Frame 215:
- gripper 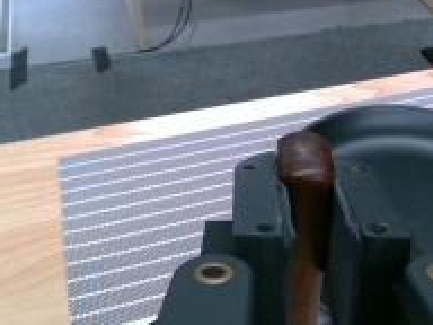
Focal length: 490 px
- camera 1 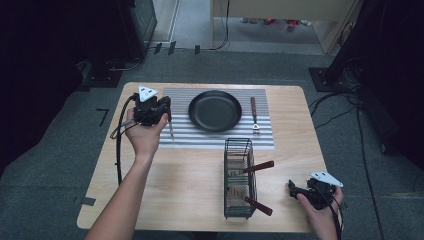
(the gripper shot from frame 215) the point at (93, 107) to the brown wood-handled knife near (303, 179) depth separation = 1.4 m.
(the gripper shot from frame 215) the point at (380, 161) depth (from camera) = 0.4 m.
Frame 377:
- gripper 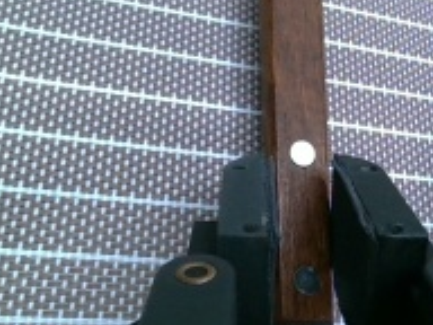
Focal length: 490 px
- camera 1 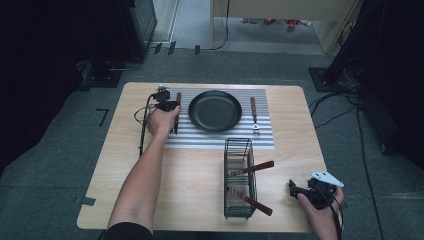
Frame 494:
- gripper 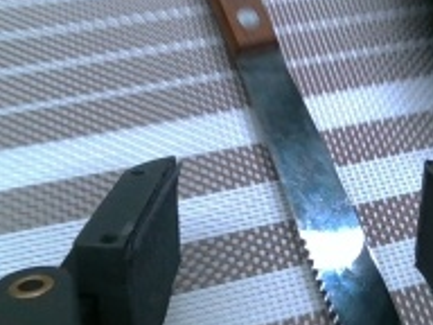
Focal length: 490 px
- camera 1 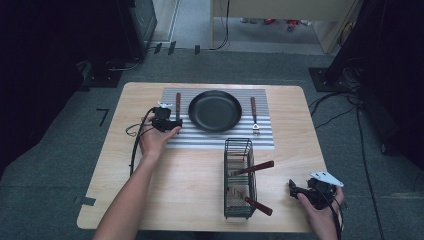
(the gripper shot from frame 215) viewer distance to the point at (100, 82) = 1.6 m.
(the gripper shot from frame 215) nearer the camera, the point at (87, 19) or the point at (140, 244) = The point at (140, 244).
